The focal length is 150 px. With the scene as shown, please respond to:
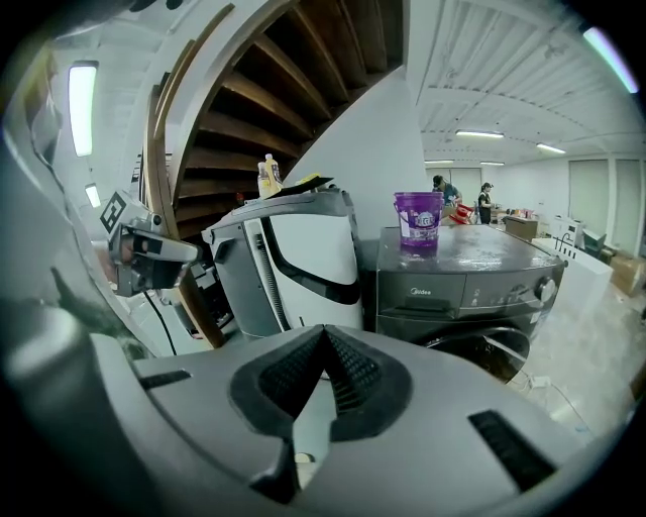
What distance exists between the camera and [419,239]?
455 mm

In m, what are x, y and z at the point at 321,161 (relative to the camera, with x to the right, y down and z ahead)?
(-0.040, -1.065, 1.582)

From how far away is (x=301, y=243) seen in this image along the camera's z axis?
54.0 cm

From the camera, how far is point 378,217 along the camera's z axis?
5.369 feet

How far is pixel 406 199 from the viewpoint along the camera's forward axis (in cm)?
43.5

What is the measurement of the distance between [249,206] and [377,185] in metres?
1.41

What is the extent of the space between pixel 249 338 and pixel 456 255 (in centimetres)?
101.6

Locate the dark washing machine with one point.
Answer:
(485, 264)

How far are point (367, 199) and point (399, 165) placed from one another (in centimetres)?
51.5

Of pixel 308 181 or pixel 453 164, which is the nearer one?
pixel 308 181

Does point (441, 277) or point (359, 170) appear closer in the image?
point (441, 277)

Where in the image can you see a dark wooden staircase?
(292,92)

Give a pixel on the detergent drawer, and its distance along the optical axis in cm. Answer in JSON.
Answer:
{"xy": [424, 295], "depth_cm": 32.1}

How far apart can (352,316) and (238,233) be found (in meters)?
0.61

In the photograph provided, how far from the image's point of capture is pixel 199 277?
4.089 feet

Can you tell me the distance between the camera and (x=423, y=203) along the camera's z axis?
1.329ft

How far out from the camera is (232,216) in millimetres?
576

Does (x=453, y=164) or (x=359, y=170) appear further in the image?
(x=453, y=164)

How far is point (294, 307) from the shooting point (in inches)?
23.98

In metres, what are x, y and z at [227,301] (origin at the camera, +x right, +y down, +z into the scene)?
(-1.130, 0.545, 1.559)
